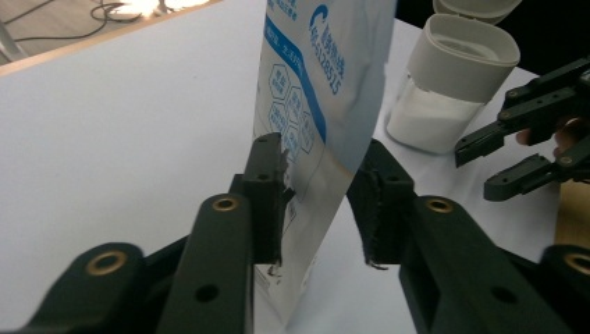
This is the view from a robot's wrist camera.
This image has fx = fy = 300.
Distance of the point at (400, 52) relative to the blue-and-white printed stand-up pouch at (316, 105)?
Approximately 40.4 cm

Give me the range from the camera to the point at (541, 174).
Approximately 20.0 cm

Could you estimate how far the blue-and-white printed stand-up pouch at (316, 105) is from the camera?
Approximately 9.3 cm

How far into the scene is the point at (61, 256), counting from the camera?
Approximately 19.5 cm

